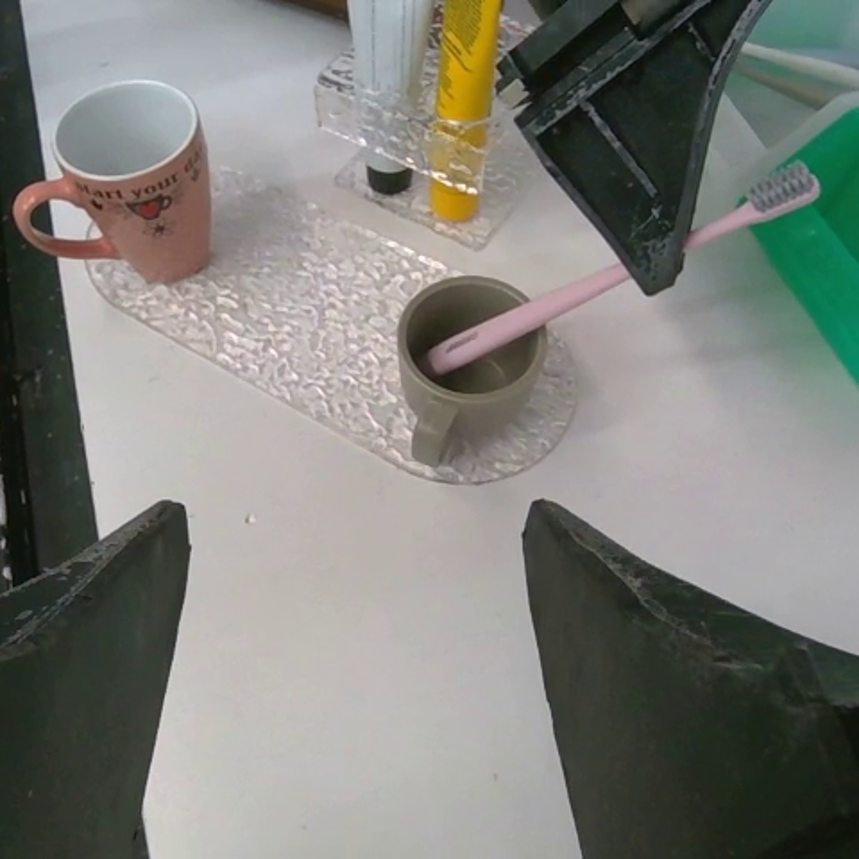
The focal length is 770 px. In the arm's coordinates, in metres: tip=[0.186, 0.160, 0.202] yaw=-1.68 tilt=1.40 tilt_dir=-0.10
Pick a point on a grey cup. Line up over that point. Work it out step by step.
Grey cup: pixel (466, 403)
Going straight down, the gripper lands at: (382, 698)
Error right in the image ≈ 0.037 m
Error up in the image ≈ 0.109 m
Image right, in the arm's axes = (cos(yaw), sin(yaw)) = (cos(-1.68), sin(-1.68)) = (-0.109, -0.994)
Image up, in the arm's axes = (-sin(yaw), cos(yaw)) = (0.994, -0.109)
Move = error right · image right + error up · image up = 0.037 · (-0.109, -0.994) + 0.109 · (0.994, -0.109) = (0.104, -0.049) m
Target = tip + move = (0.186, 0.160) + (0.104, -0.049) = (0.290, 0.111) m
Distance to move = √(0.104² + (-0.049)²) = 0.115 m
Lined up before moving (within 0.02 m)? 0.115 ≥ 0.02, so no
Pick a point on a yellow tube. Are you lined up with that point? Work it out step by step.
Yellow tube: pixel (460, 201)
Going straight down, the gripper lands at: (382, 698)
Error right in the image ≈ 0.046 m
Error up in the image ≈ 0.261 m
Image right, in the arm's axes = (cos(yaw), sin(yaw)) = (cos(-1.68), sin(-1.68)) = (-0.109, -0.994)
Image up, in the arm's axes = (-sin(yaw), cos(yaw)) = (0.994, -0.109)
Move = error right · image right + error up · image up = 0.046 · (-0.109, -0.994) + 0.261 · (0.994, -0.109) = (0.254, -0.074) m
Target = tip + move = (0.186, 0.160) + (0.254, -0.074) = (0.440, 0.086) m
Distance to move = √(0.254² + (-0.074)²) = 0.265 m
Lined up (within 0.02 m)? 0.265 ≥ 0.02, so no
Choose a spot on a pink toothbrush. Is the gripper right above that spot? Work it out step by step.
Pink toothbrush: pixel (786, 192)
Going straight down, the gripper lands at: (382, 698)
Error right in the image ≈ 0.143 m
Error up in the image ≈ 0.139 m
Image right, in the arm's axes = (cos(yaw), sin(yaw)) = (cos(-1.68), sin(-1.68)) = (-0.109, -0.994)
Image up, in the arm's axes = (-sin(yaw), cos(yaw)) = (0.994, -0.109)
Move = error right · image right + error up · image up = 0.143 · (-0.109, -0.994) + 0.139 · (0.994, -0.109) = (0.123, -0.157) m
Target = tip + move = (0.186, 0.160) + (0.123, -0.157) = (0.309, 0.003) m
Distance to move = √(0.123² + (-0.157)²) = 0.199 m
Lined up (within 0.02 m)? 0.199 ≥ 0.02, so no
